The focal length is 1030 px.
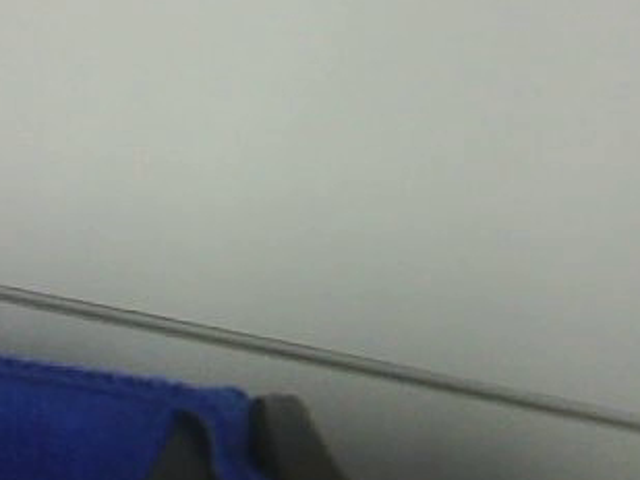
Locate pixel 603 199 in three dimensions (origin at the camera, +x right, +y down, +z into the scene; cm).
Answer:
(5.2, -0.8, 19.6)

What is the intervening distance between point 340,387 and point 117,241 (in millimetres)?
58

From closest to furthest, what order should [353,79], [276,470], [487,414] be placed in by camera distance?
[276,470]
[487,414]
[353,79]

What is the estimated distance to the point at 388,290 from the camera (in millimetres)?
197

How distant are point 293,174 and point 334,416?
5.1 centimetres

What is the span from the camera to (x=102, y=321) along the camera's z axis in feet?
0.68

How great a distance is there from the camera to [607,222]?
19.4 cm

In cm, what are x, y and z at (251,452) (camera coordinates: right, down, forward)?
(-0.7, 2.2, 10.6)

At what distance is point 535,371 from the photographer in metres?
0.18

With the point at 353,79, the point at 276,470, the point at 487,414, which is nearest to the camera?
the point at 276,470

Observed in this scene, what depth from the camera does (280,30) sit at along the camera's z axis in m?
0.23

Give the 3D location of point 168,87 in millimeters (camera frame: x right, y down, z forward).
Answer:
(-34, -34, 228)

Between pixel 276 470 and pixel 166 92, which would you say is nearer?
pixel 276 470

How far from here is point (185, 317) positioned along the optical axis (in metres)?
0.20

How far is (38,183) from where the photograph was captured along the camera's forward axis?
0.735 feet

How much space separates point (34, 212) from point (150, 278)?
34 mm

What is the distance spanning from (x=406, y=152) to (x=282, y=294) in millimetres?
38

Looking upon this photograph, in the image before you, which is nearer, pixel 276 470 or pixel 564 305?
pixel 276 470

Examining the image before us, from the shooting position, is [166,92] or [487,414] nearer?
[487,414]

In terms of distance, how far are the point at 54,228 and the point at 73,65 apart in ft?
0.14

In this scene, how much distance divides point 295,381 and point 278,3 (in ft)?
0.29

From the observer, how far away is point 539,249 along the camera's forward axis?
0.20 meters

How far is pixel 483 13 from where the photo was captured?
0.22m
